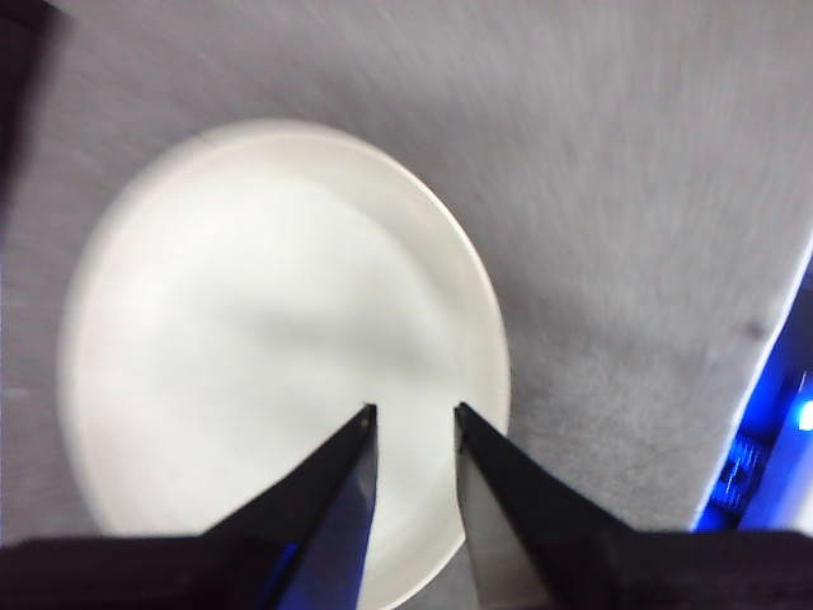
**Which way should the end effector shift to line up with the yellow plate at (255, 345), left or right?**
left

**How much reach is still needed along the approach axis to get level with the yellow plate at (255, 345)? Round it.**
0.12 meters

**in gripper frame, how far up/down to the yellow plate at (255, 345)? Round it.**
0.04 meters down

